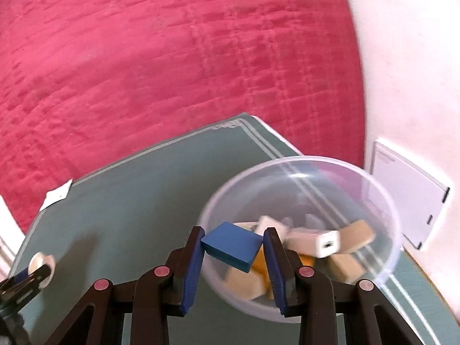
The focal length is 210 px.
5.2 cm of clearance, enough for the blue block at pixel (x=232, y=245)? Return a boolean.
True
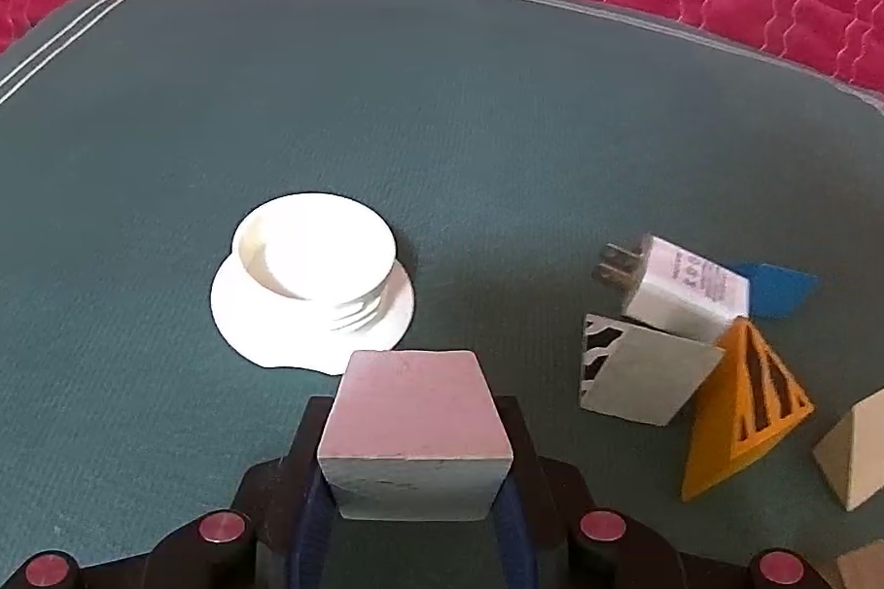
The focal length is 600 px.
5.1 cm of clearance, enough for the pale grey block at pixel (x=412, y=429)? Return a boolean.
True
